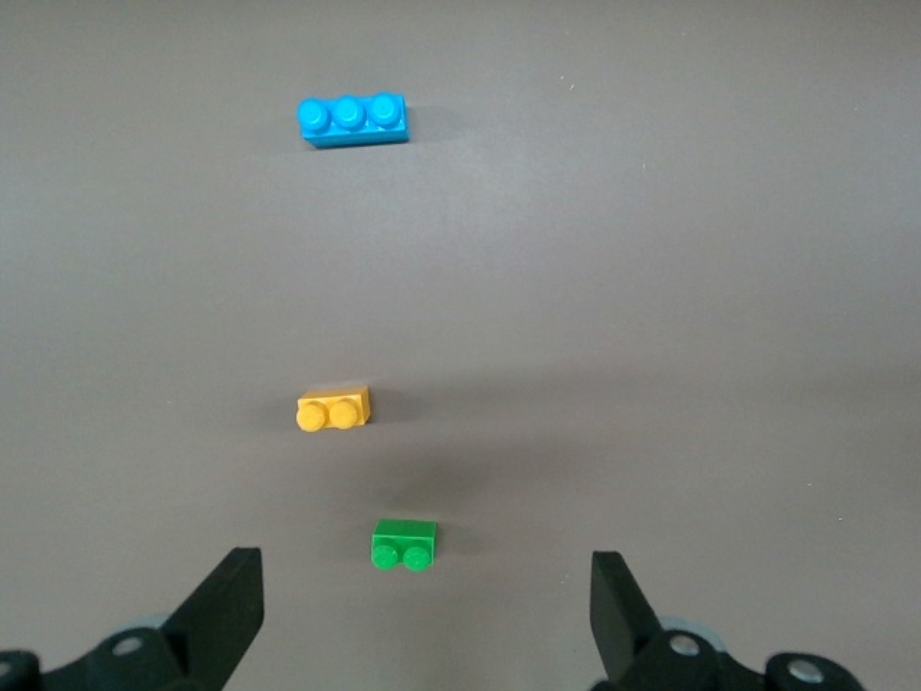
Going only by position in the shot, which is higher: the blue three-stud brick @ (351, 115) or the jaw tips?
The blue three-stud brick @ (351, 115)
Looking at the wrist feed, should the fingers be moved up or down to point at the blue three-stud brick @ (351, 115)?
Up
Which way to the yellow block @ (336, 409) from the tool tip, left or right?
Left
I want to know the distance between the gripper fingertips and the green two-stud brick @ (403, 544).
Roughly 42.5 centimeters
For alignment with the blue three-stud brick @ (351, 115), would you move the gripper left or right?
Left
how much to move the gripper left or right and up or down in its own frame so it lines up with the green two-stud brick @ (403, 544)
5.3 centimeters left, 16.8 centimeters down
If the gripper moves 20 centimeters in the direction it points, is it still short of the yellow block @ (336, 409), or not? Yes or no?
Yes
